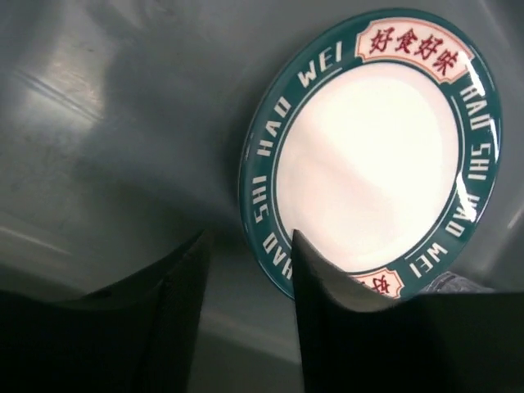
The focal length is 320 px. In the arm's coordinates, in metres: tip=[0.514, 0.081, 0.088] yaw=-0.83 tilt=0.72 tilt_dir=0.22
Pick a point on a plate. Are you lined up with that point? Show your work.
Plate: pixel (372, 153)
Spot straight below the gripper: (212, 200)
Error right in the image ~ 0.096 m
Error up in the image ~ 0.029 m
Image right, in the arm's axes = (cos(yaw), sin(yaw)) = (cos(-0.83), sin(-0.83)) = (0.675, -0.738)
Image up, in the arm's axes = (-sin(yaw), cos(yaw)) = (0.738, 0.675)
Move = error right * image right + error up * image up = 0.096 * (0.675, -0.738) + 0.029 * (0.738, 0.675) = (0.086, -0.051) m
New position = tip + move = (0.514, 0.081) + (0.086, -0.051) = (0.600, 0.030) m
Length of the move = sqrt(0.086**2 + (-0.051)**2) = 0.100 m
Lined up (within 0.02 m)? 0.100 >= 0.02, so no
